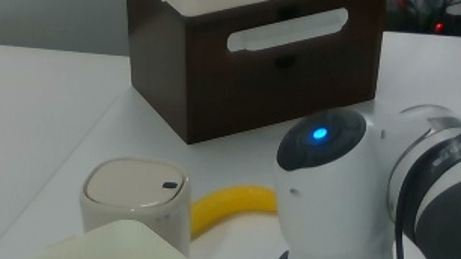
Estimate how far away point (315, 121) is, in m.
0.717
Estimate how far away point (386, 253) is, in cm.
75.8
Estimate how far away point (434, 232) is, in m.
0.673
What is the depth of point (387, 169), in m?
0.720
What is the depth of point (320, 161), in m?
0.686
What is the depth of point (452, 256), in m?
0.666
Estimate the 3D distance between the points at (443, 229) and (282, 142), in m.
0.141
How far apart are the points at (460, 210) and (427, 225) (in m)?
0.033
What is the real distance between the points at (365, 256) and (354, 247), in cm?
2.0
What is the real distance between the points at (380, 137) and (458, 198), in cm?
7.8
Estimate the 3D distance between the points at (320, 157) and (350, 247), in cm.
8.2
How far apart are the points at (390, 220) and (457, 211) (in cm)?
10.0
